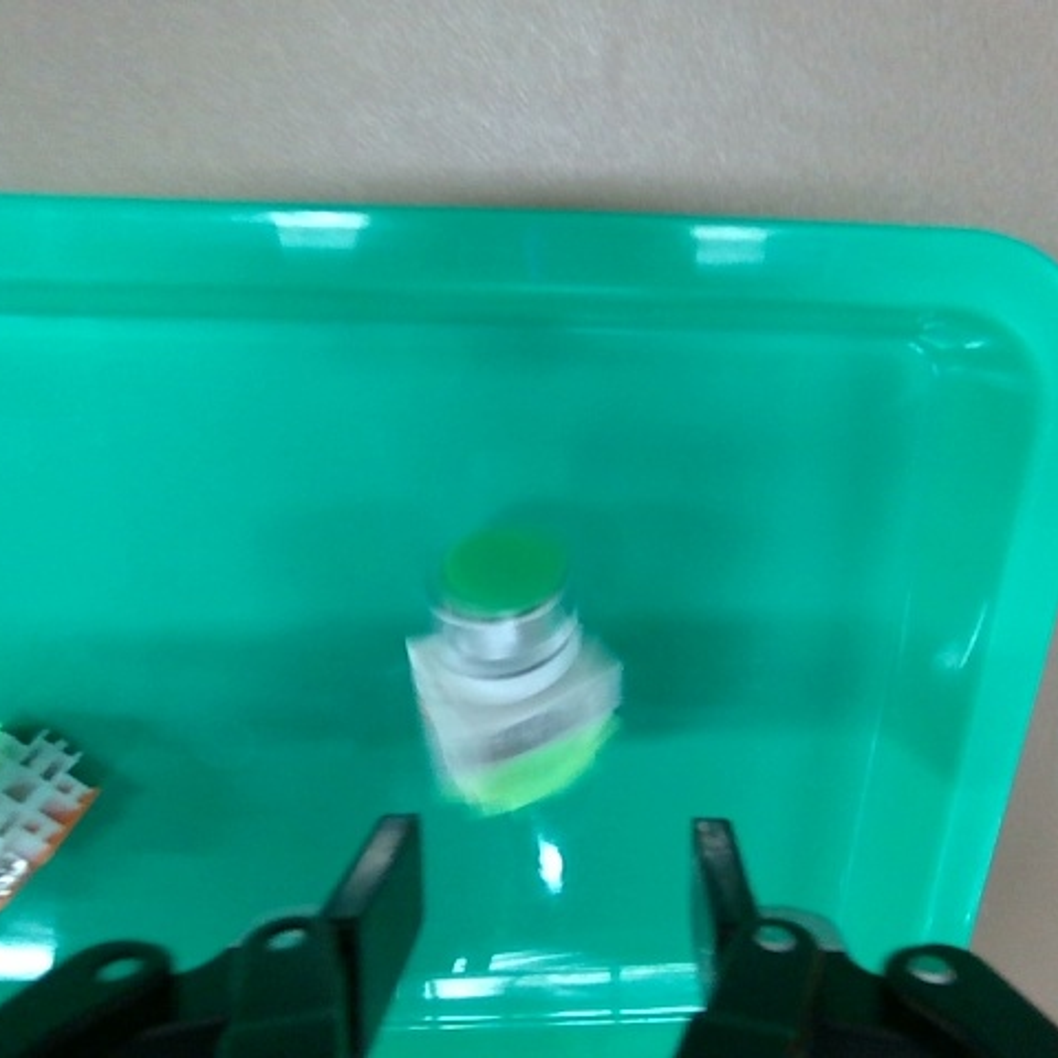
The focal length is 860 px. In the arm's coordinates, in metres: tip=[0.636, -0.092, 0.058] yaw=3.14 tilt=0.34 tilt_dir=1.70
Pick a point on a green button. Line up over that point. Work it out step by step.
Green button: pixel (503, 686)
Going straight down, the gripper lands at: (555, 768)
Offset right in the image: about -0.010 m
Offset up in the image: about 0.019 m
Image right, in the arm's axes = (cos(yaw), sin(yaw)) = (cos(3.14), sin(3.14)) = (-1.000, 0.002)
Image up, in the arm's axes = (-sin(yaw), cos(yaw)) = (-0.002, -1.000)
Move = offset right * image right + offset up * image up = -0.010 * (-1.000, 0.002) + 0.019 * (-0.002, -1.000) = (0.010, -0.019) m
Goal = tip + move = (0.636, -0.092) + (0.010, -0.019) = (0.646, -0.111) m
Distance to move = sqrt(0.010^2 + (-0.019)^2) = 0.021 m
Lined up to begin with (within 0.02 m)? 0.021 >= 0.02, so no
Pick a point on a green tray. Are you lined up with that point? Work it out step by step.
Green tray: pixel (162, 395)
Going straight down, the gripper lands at: (555, 768)
Offset right in the image: about -0.083 m
Offset up in the image: about 0.077 m
Image right, in the arm's axes = (cos(yaw), sin(yaw)) = (cos(3.14), sin(3.14)) = (-1.000, 0.002)
Image up, in the arm's axes = (-sin(yaw), cos(yaw)) = (-0.002, -1.000)
Move = offset right * image right + offset up * image up = -0.083 * (-1.000, 0.002) + 0.077 * (-0.002, -1.000) = (0.083, -0.077) m
Goal = tip + move = (0.636, -0.092) + (0.083, -0.077) = (0.719, -0.169) m
Distance to move = sqrt(0.083^2 + (-0.077)^2) = 0.113 m
Lined up (within 0.02 m)? 0.113 >= 0.02, so no
